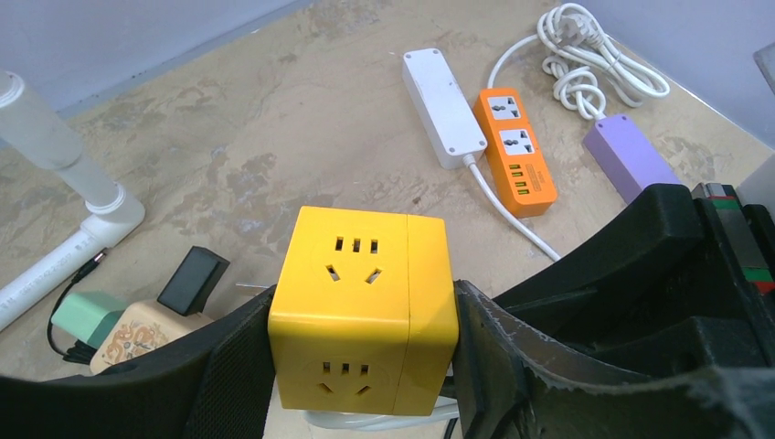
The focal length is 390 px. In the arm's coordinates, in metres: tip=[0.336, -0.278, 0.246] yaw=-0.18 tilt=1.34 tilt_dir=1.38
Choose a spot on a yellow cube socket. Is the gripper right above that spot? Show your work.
Yellow cube socket: pixel (361, 305)
Spot straight below the gripper: (372, 287)
Error right in the picture ≈ -0.004 m
Error up in the picture ≈ -0.014 m
Picture right, in the arm's axes = (cos(yaw), sin(yaw)) = (cos(-0.18), sin(-0.18)) = (0.984, -0.179)
Picture up, in the arm's axes = (-sin(yaw), cos(yaw)) = (0.179, 0.984)
Move = error right * picture right + error up * picture up = -0.004 * (0.984, -0.179) + (-0.014) * (0.179, 0.984) = (-0.006, -0.013) m
Target = tip + move = (0.336, -0.278) + (-0.006, -0.013) = (0.330, -0.291) m
Distance to move = sqrt((-0.006)^2 + (-0.013)^2) = 0.014 m
Lined up (within 0.02 m)? 0.014 < 0.02, so yes
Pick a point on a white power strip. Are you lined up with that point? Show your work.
White power strip: pixel (443, 105)
Spot straight below the gripper: (372, 287)
Error right in the picture ≈ 0.078 m
Error up in the picture ≈ 0.284 m
Picture right, in the arm's axes = (cos(yaw), sin(yaw)) = (cos(-0.18), sin(-0.18)) = (0.984, -0.179)
Picture up, in the arm's axes = (-sin(yaw), cos(yaw)) = (0.179, 0.984)
Move = error right * picture right + error up * picture up = 0.078 * (0.984, -0.179) + 0.284 * (0.179, 0.984) = (0.128, 0.265) m
Target = tip + move = (0.336, -0.278) + (0.128, 0.265) = (0.464, -0.013) m
Distance to move = sqrt(0.128^2 + 0.265^2) = 0.294 m
Lined up (within 0.02 m)? 0.294 >= 0.02, so no
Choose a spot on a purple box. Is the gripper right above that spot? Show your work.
Purple box: pixel (631, 155)
Spot straight below the gripper: (372, 287)
Error right in the picture ≈ 0.292 m
Error up in the picture ≈ 0.228 m
Picture right, in the arm's axes = (cos(yaw), sin(yaw)) = (cos(-0.18), sin(-0.18)) = (0.984, -0.179)
Picture up, in the arm's axes = (-sin(yaw), cos(yaw)) = (0.179, 0.984)
Move = error right * picture right + error up * picture up = 0.292 * (0.984, -0.179) + 0.228 * (0.179, 0.984) = (0.328, 0.172) m
Target = tip + move = (0.336, -0.278) + (0.328, 0.172) = (0.664, -0.106) m
Distance to move = sqrt(0.328^2 + 0.172^2) = 0.370 m
Lined up (within 0.02 m)? 0.370 >= 0.02, so no
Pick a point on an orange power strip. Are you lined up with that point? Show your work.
Orange power strip: pixel (514, 151)
Spot straight below the gripper: (372, 287)
Error right in the picture ≈ 0.155 m
Error up in the picture ≈ 0.225 m
Picture right, in the arm's axes = (cos(yaw), sin(yaw)) = (cos(-0.18), sin(-0.18)) = (0.984, -0.179)
Picture up, in the arm's axes = (-sin(yaw), cos(yaw)) = (0.179, 0.984)
Move = error right * picture right + error up * picture up = 0.155 * (0.984, -0.179) + 0.225 * (0.179, 0.984) = (0.193, 0.194) m
Target = tip + move = (0.336, -0.278) + (0.193, 0.194) = (0.529, -0.084) m
Distance to move = sqrt(0.193^2 + 0.194^2) = 0.274 m
Lined up (within 0.02 m)? 0.274 >= 0.02, so no
